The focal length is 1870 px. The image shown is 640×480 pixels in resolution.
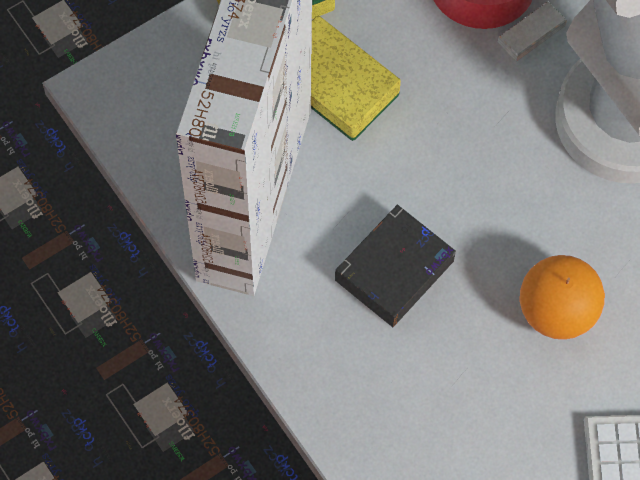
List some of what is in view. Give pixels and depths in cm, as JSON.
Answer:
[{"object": "sponge", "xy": [347, 81], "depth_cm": 184.2}, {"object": "box", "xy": [244, 135], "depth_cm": 149.5}]

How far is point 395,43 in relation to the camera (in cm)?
189.4

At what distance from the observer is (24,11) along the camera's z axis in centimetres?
269.2

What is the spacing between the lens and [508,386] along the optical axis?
175.3 cm

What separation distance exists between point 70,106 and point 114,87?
0.048m

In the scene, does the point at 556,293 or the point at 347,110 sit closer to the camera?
the point at 556,293

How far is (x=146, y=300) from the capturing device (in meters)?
2.521

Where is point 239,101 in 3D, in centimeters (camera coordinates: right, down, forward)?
(-6.5, -11.1, 150.7)

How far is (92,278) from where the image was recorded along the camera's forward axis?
2.533 metres

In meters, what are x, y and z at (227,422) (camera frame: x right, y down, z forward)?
(-0.121, 0.239, 2.456)

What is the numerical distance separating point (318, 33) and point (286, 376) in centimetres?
35.1

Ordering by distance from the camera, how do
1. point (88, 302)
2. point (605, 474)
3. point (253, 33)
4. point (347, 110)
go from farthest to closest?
point (88, 302), point (347, 110), point (605, 474), point (253, 33)

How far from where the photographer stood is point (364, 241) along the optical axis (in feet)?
5.831

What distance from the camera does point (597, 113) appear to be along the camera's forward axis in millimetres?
1807

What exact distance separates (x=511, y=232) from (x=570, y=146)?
0.341ft

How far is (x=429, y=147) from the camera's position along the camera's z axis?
1.849 metres

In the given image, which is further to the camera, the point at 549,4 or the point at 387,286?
the point at 549,4

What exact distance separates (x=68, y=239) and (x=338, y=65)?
81.2 cm
